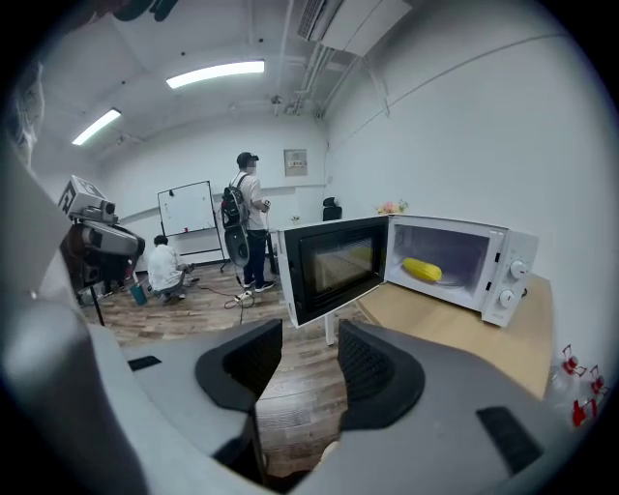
distance from camera to the point at (x=325, y=246)?
A: 2.7 inches B: 5.9 inches C: 12.8 inches
C
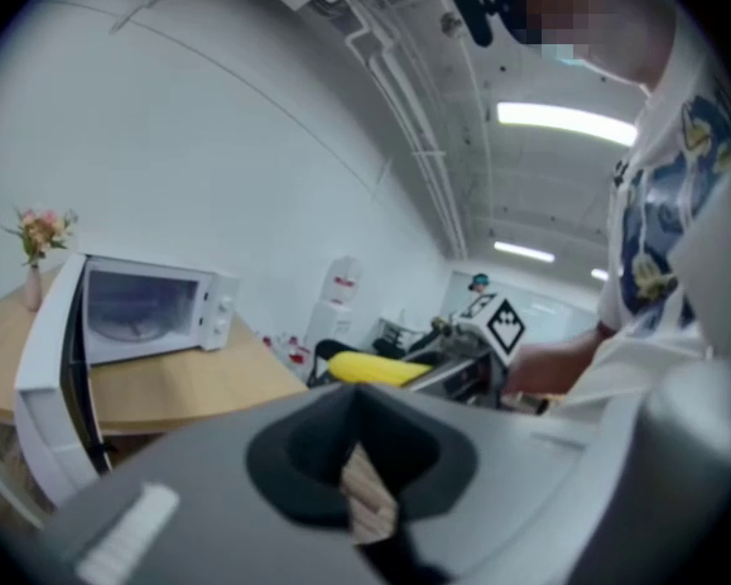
distance from camera to the point at (x=479, y=135)?
A: 134.1 inches B: 217.8 inches C: 82.6 inches D: 50.8 inches
C
